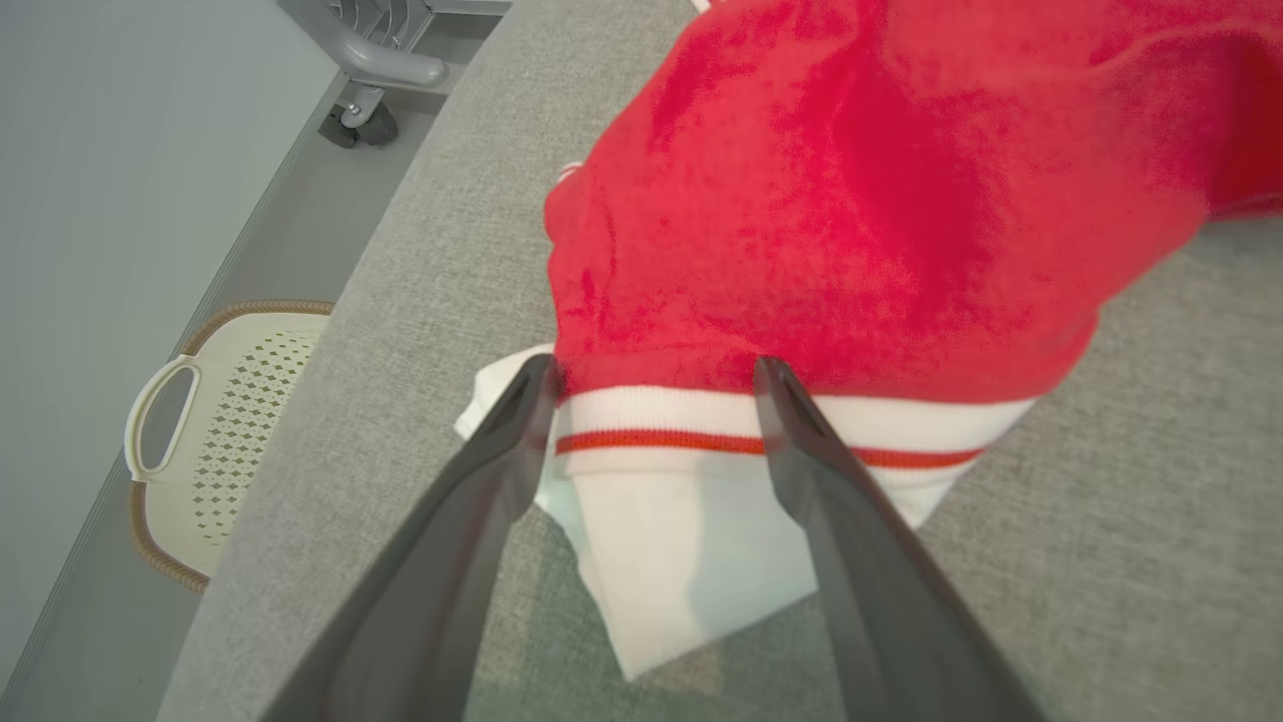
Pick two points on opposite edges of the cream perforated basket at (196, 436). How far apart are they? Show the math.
True size ~ 23.5 cm
Edge pixels: (142, 556), (258, 301)
Size in pixels = sqrt((258 - 142)**2 + (556 - 301)**2) = 280 px
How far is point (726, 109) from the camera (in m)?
0.108
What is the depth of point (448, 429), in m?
0.134
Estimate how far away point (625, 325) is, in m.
0.108
